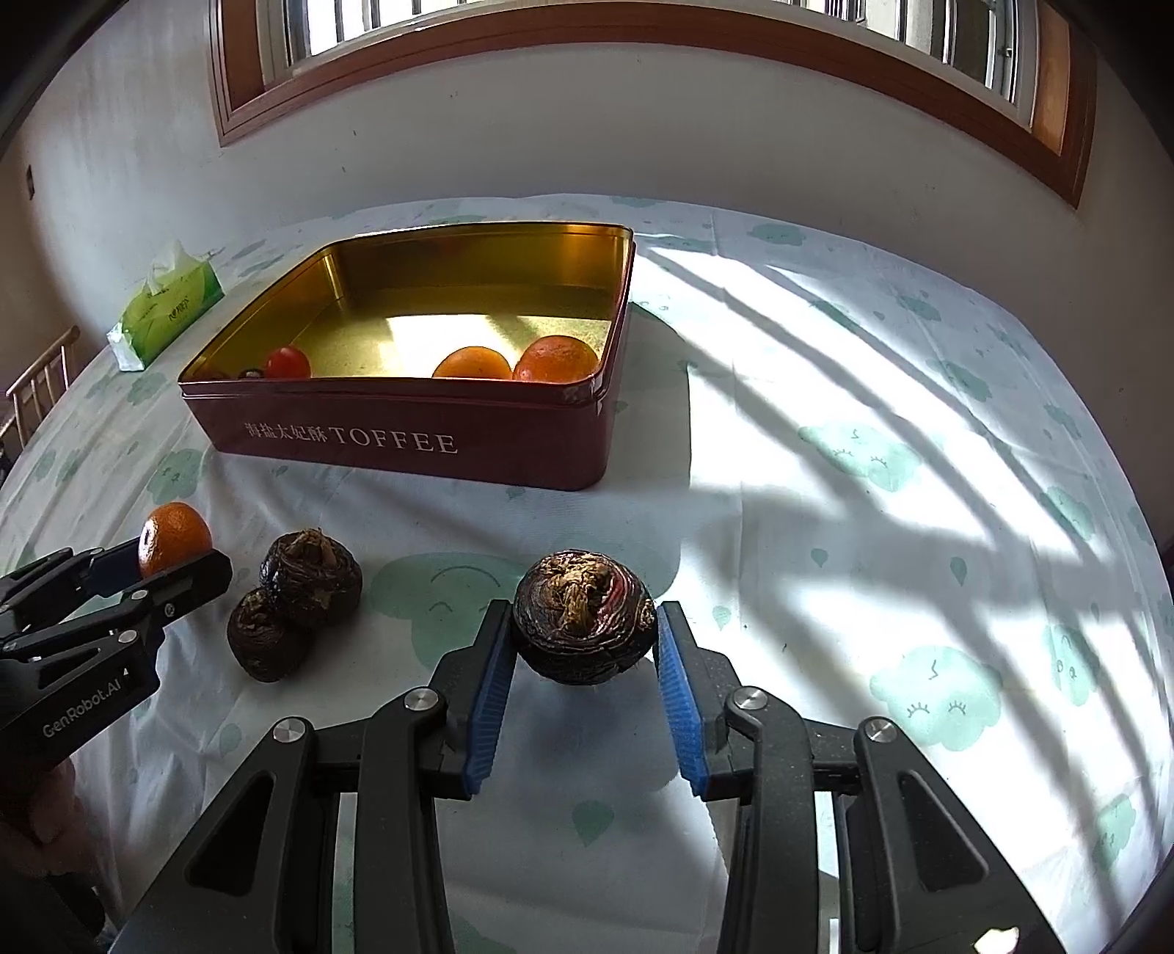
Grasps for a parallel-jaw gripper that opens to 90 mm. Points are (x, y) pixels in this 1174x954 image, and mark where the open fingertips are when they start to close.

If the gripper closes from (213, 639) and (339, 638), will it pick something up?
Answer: No

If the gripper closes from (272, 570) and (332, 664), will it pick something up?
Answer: Yes

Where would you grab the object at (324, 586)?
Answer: [[249, 587], [370, 623]]

